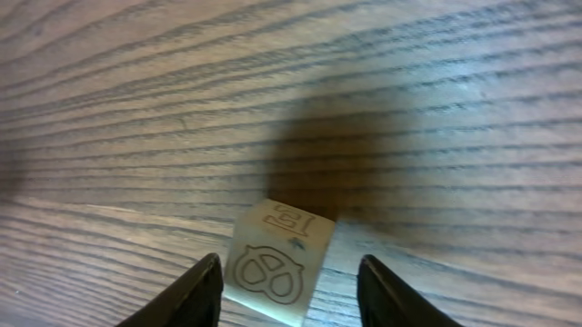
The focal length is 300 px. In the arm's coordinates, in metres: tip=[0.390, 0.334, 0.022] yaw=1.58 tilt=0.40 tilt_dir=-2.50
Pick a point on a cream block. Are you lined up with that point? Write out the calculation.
Cream block: pixel (276, 263)
Going straight down, the gripper lands at: (287, 270)
Error right in the picture ≈ -0.002 m
Error up in the picture ≈ 0.004 m
Picture right, in the arm's axes = (cos(yaw), sin(yaw)) = (cos(1.58), sin(1.58)) = (-0.009, 1.000)
Picture up, in the arm's axes = (-sin(yaw), cos(yaw)) = (-1.000, -0.009)
Move = error right × picture right + error up × picture up = -0.002 × (-0.009, 1.000) + 0.004 × (-1.000, -0.009) = (-0.004, -0.002) m
Target = tip + move = (0.390, 0.334) + (-0.004, -0.002) = (0.386, 0.332) m
Distance to move = √((-0.004)² + (-0.002)²) = 0.004 m
Lined up (within 0.02 m)? 0.004 < 0.02, so yes
